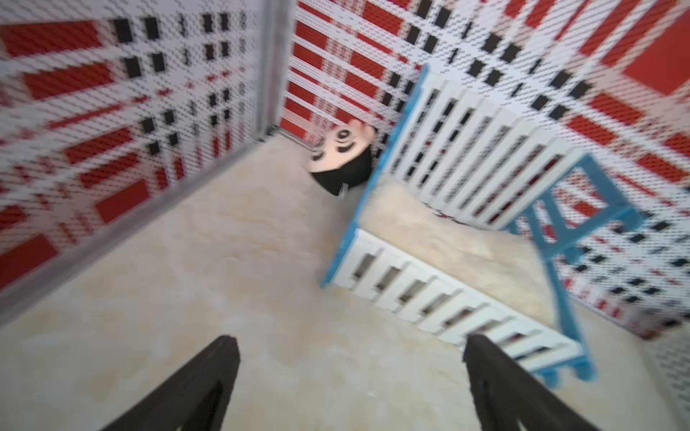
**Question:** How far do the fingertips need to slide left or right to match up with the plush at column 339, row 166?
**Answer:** I'd say 13 mm left.

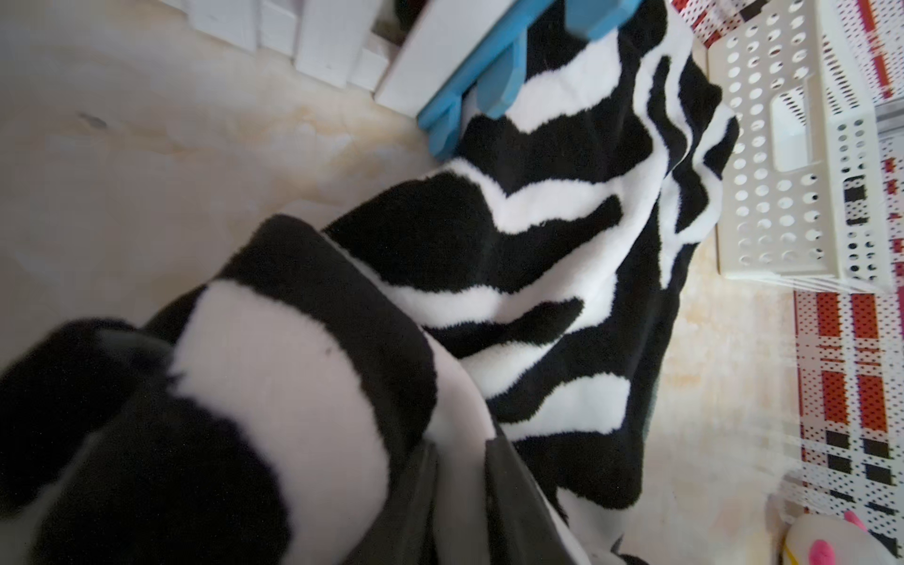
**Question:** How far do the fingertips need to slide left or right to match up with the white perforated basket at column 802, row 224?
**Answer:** I'd say 291 mm right.

